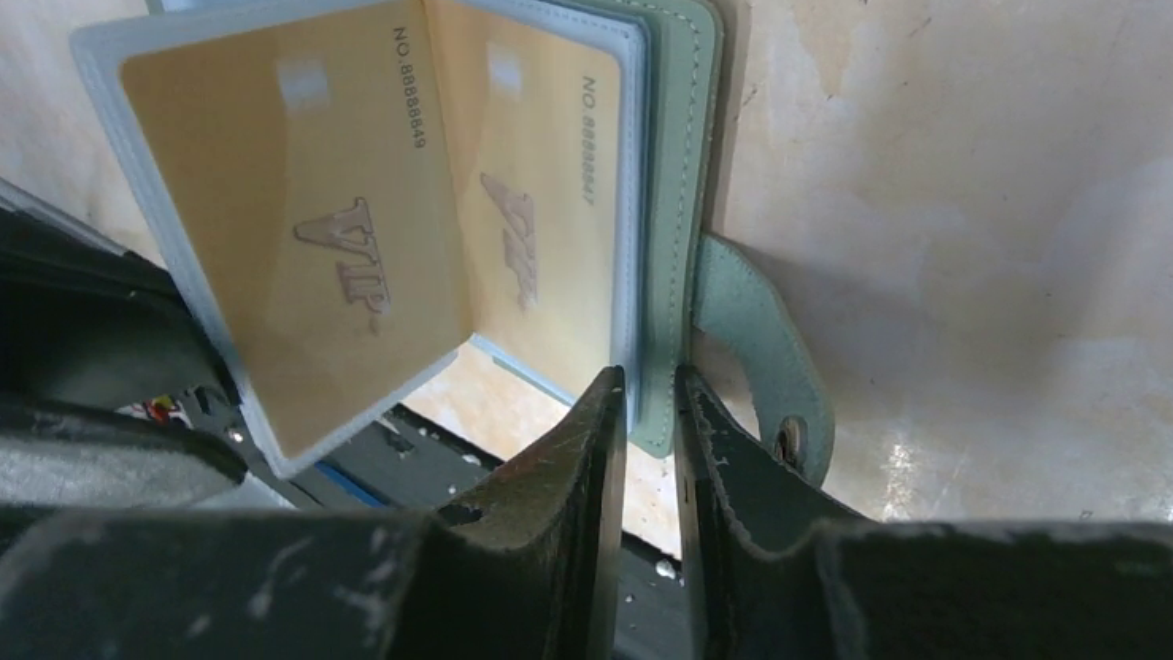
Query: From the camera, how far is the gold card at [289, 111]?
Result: 11.8 cm.
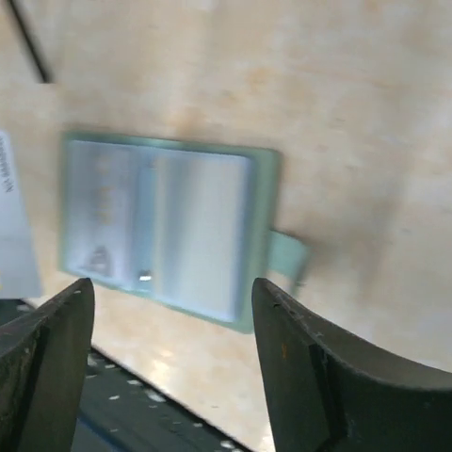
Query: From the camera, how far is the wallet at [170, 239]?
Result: 25.7 cm.
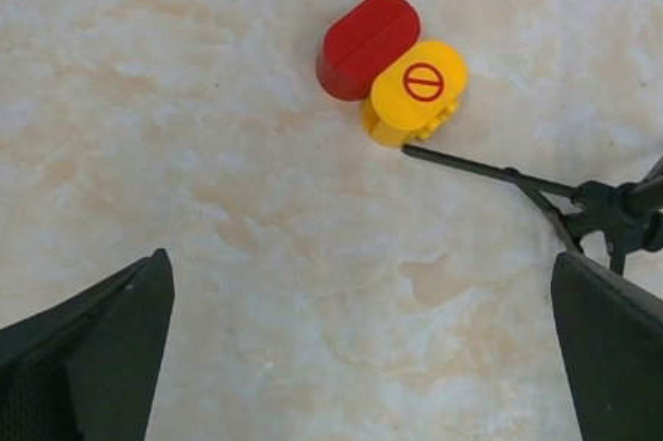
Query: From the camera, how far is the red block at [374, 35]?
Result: 36.5 cm.
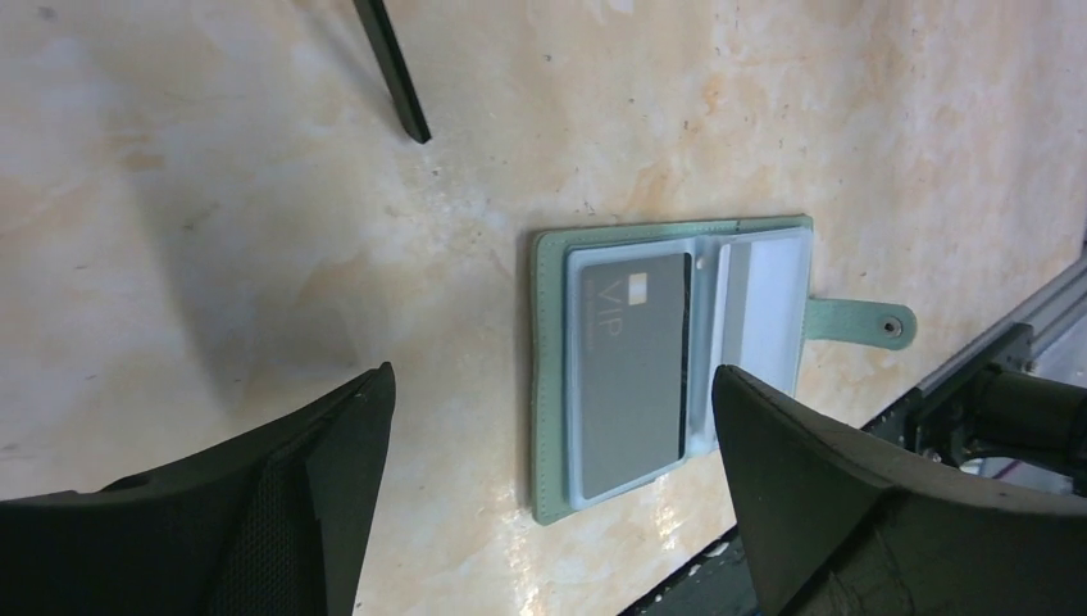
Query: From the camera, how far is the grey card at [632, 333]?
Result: 20.0 cm.
